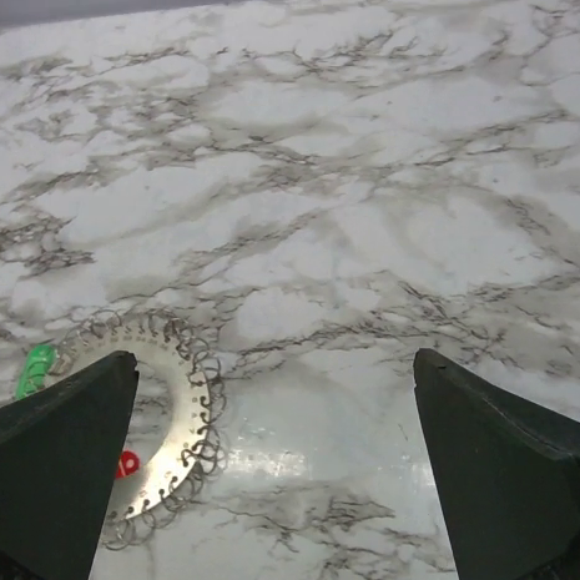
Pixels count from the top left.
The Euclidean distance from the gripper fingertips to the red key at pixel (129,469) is 0.234 m.
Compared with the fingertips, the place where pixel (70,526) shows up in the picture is lower.
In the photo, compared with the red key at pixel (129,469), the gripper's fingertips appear higher.
